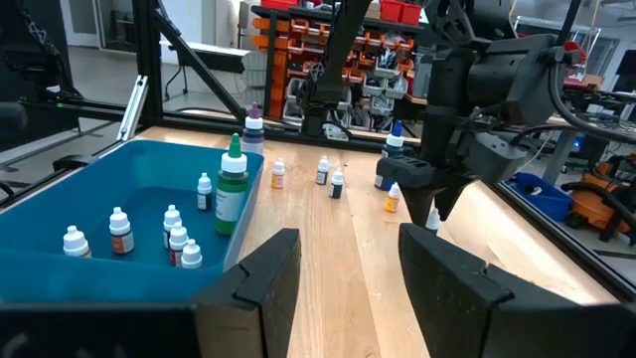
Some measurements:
Gripper needs to face the small white-capped bottle @ (122, 239). What's the shift across and up/down (cm)?
=> left: 20.5 cm, down: 10.8 cm
Along the approach vector, what's the offset from the TCP to the tray @ (142, 178) (cm)?
=> 32.3 cm
Where does the white cap @ (191, 258) sit, left or right, with respect to the gripper?
=> left
Should the end effector go left or right so it's aligned with the tray @ (142, 178)?
=> left
With 30 cm more along my pointing direction, would I still be short of the small white-capped bottle @ (122, 239)?
=> no
Approach-axis distance from fingertips to the white cap @ (191, 258), please. Report lengths in cm.
=> 13.6 cm
